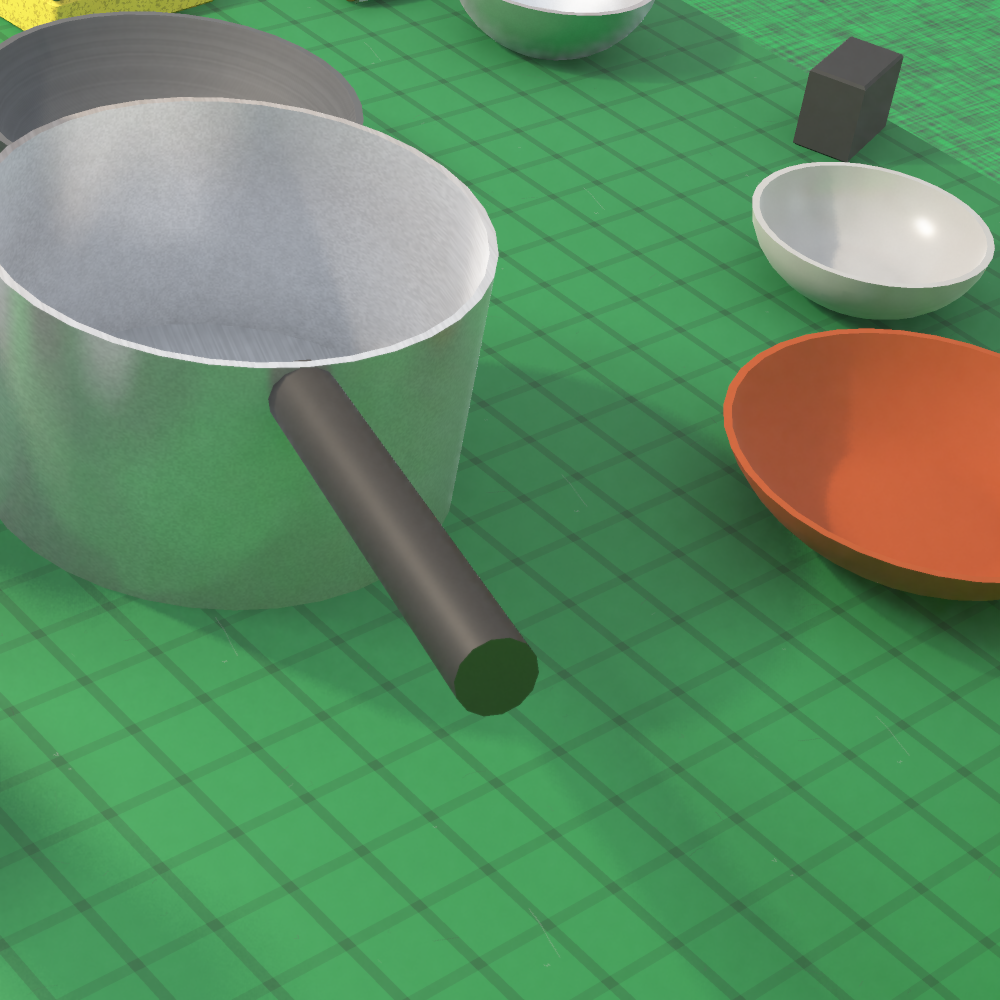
How far off is the bowl located at x=869, y=239 from whoever took this picture, in millimeters?
Answer:
approximately 1006 mm
Depth estimate for the block located at x=847, y=99, please. Give it in millimeters.
Answer:
approximately 1058 mm
What's the camera's distance to point x=902, y=381, in millimeters?
Answer:
approximately 893 mm
Identify the one closer to the camera: point x=713, y=208 or point x=218, y=437.
Answer:
point x=218, y=437
How far is the pot located at x=217, y=438 from me, looking through this camera, in millimeters?
Answer:
approximately 721 mm
I want to know how far point x=100, y=391 is from the camera. Give it in millimeters.
Answer:
approximately 719 mm
